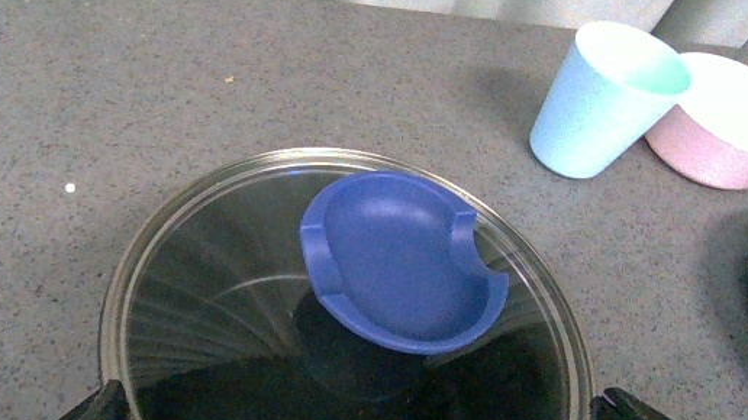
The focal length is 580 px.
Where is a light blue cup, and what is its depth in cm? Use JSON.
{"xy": [632, 90], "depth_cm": 33.6}
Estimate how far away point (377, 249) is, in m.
0.169
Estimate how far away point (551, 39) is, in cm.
52.4
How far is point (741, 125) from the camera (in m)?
0.470
